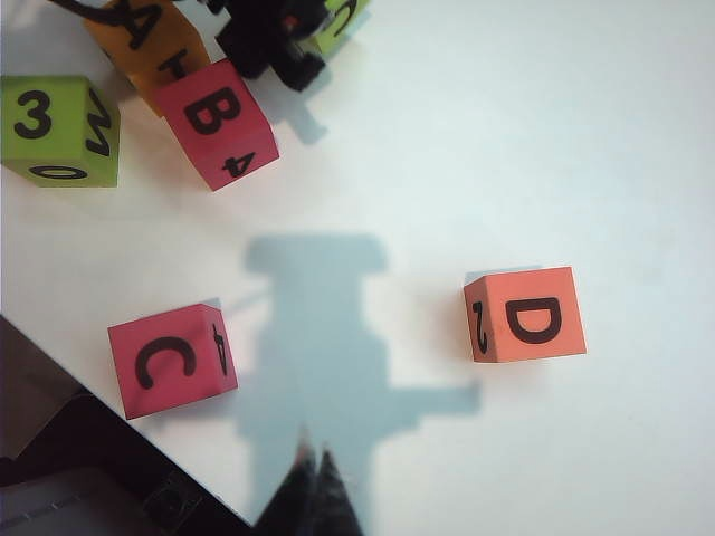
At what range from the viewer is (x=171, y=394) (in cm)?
27.2

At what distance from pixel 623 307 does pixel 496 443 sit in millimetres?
127

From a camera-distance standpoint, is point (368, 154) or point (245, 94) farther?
point (368, 154)

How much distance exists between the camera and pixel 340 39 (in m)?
0.366

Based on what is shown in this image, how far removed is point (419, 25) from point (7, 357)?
42.44 inches

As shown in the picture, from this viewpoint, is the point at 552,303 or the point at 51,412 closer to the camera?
the point at 552,303

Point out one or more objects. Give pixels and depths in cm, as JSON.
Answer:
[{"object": "white table", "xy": [625, 144], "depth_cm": 36.5}]

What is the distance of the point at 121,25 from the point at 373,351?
252 millimetres

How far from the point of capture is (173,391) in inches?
10.74

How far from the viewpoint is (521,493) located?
322 mm

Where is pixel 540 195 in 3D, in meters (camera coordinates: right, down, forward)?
(0.123, -0.049, 0.355)

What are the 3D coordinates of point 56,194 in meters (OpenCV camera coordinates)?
(-0.202, -0.047, 0.336)

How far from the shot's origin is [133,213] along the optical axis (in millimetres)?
337

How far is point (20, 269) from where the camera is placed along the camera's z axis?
327 millimetres

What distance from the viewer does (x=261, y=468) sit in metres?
0.315

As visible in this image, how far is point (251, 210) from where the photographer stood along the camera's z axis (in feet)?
1.123

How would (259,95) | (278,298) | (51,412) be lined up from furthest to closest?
(51,412), (259,95), (278,298)

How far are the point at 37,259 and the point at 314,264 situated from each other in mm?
177
